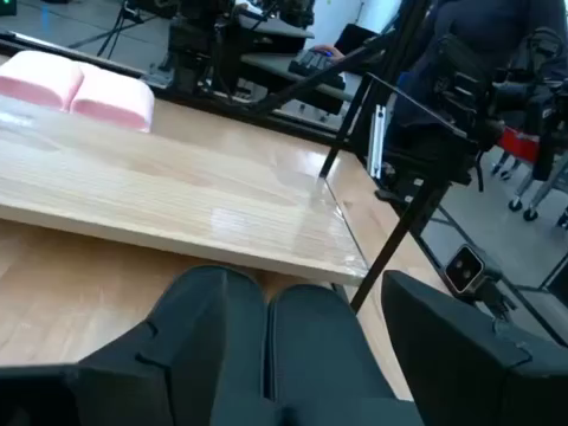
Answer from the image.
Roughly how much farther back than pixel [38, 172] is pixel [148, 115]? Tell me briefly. Estimated 0.204 m.
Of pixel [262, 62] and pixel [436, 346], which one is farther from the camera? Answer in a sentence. Pixel [262, 62] is further.
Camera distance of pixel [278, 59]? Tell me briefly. Approximately 1.118 m.
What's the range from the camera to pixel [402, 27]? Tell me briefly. About 0.702 m.
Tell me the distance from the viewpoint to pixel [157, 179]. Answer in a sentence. I'd say 0.361 m.
